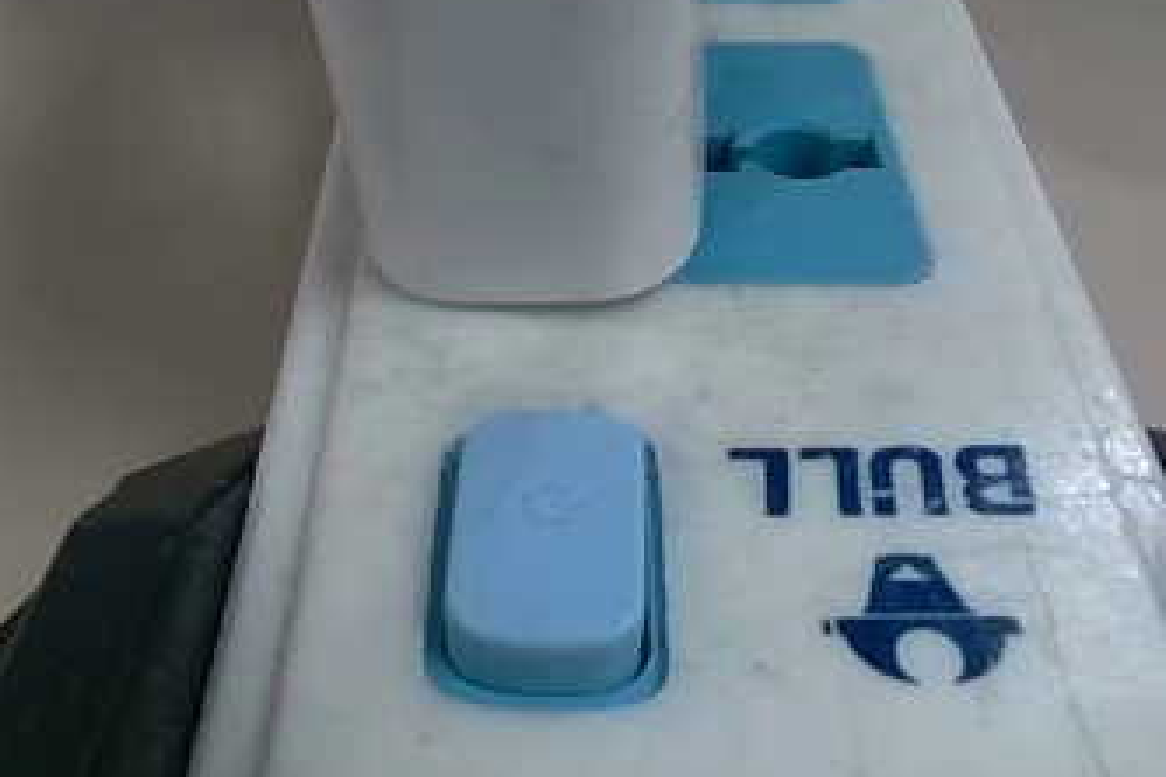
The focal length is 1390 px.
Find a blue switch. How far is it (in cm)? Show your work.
Location: (544, 575)
Opposite edges: (439, 556), (656, 556)
Span in the image = 656 - 439 = 217 px
Real span ≈ 1.2 cm
Distance from the camera = focal length × real span / span in the image = 1390 × 1.2 / 217 = 7.7 cm
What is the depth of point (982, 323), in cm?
9.3
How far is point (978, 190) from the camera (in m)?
0.105
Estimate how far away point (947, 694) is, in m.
0.073
